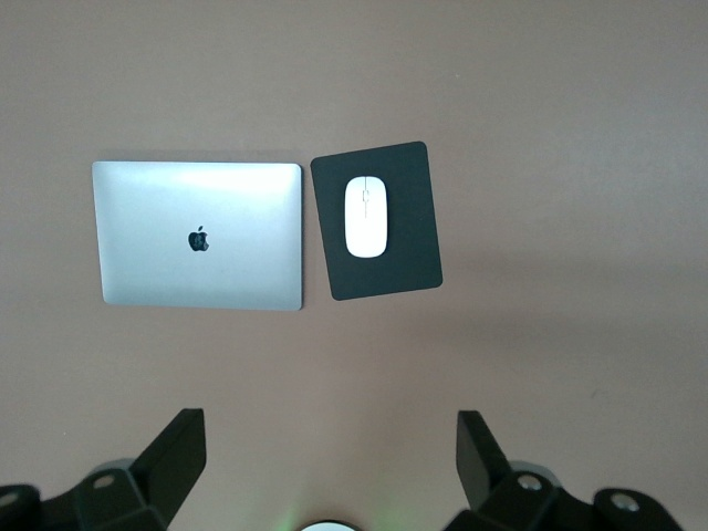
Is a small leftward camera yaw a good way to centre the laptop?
yes
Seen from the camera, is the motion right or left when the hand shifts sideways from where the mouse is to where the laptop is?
left
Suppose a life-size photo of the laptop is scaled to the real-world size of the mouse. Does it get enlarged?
no
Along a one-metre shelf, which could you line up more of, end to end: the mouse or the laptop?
the mouse
